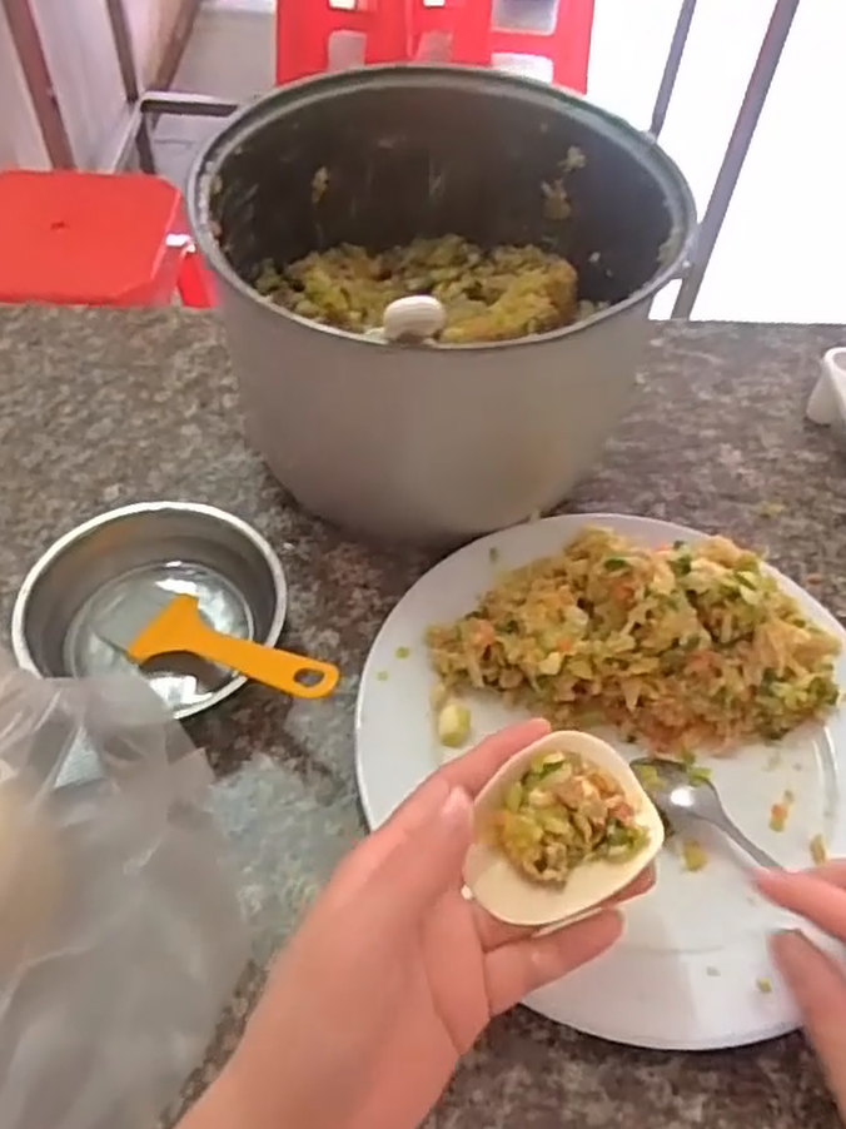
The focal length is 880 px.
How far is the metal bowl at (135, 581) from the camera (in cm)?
42.7
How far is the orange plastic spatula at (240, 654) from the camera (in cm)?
40.1
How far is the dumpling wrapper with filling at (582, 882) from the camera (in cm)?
29.8
